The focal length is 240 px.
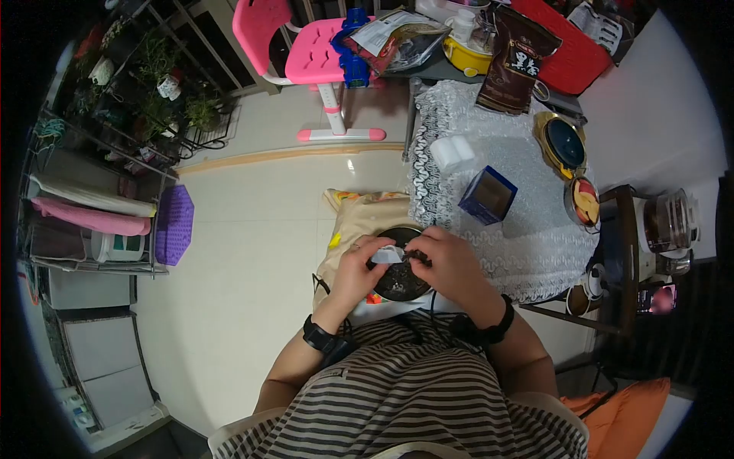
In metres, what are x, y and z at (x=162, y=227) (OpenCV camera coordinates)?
(-1.345, -0.020, 1.033)

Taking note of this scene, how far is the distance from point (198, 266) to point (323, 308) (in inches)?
44.52

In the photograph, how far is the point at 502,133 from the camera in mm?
481

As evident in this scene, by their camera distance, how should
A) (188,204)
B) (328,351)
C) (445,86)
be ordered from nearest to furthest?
(328,351) < (445,86) < (188,204)

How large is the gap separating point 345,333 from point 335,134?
831 millimetres

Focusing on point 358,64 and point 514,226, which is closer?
point 514,226

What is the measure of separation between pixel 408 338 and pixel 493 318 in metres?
0.180

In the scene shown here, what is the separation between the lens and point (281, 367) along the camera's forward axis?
0.331m

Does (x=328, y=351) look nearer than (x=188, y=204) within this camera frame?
Yes

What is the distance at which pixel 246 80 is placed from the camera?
94.2 centimetres

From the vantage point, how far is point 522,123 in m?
0.487

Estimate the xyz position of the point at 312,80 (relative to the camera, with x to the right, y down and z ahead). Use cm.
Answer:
(-19.2, -45.4, 58.9)

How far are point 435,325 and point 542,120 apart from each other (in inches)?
22.96

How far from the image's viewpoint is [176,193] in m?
1.027

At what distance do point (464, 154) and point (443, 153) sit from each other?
0.046 m

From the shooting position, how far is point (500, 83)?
399 millimetres

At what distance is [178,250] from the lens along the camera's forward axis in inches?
40.07

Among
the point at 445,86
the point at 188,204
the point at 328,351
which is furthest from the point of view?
the point at 188,204

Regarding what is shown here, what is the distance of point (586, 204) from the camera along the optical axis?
1.343 ft

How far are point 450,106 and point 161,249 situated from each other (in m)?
1.602

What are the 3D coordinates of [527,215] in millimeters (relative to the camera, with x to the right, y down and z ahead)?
(342, -35, 452)

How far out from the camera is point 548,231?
44.7 cm
